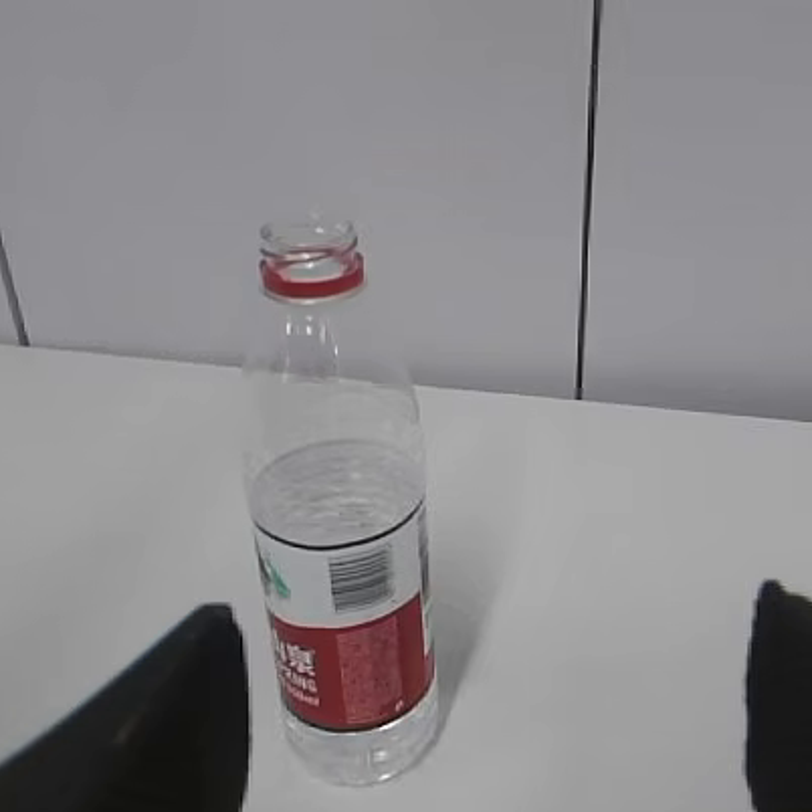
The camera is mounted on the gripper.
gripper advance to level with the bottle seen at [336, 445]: 7.6 inches
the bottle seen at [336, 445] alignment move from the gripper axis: 1.9 inches left; 2.3 inches down
